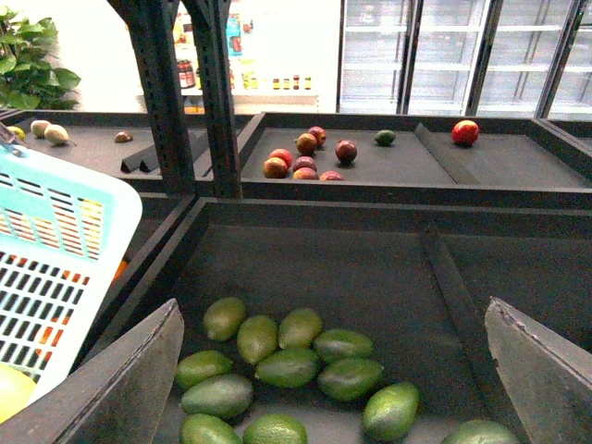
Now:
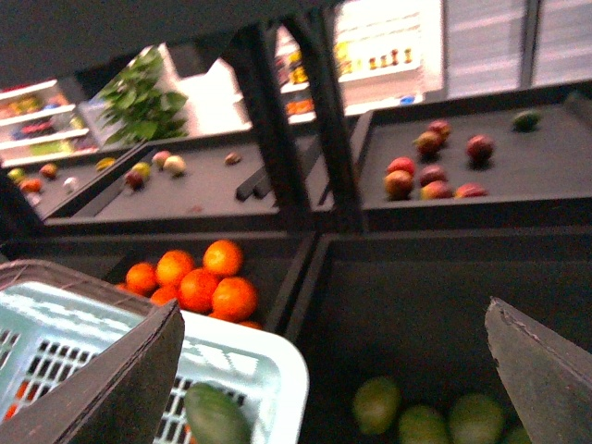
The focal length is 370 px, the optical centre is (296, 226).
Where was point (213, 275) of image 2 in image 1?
hidden
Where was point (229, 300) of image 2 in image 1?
hidden
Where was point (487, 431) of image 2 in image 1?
[306, 333]
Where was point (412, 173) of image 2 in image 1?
[287, 162]
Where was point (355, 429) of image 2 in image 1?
[204, 339]
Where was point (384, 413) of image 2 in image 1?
[228, 322]
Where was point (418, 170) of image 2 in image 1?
[294, 161]
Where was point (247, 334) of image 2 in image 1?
[105, 177]
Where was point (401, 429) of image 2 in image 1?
[240, 333]
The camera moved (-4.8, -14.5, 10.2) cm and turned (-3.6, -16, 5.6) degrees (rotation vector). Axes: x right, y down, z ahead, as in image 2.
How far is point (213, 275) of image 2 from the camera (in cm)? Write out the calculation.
Match in image 1: hidden, so can't triangulate
Depth ≈ 89.6 cm
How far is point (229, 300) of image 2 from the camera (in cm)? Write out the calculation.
Match in image 1: hidden, so can't triangulate
Depth ≈ 77.8 cm
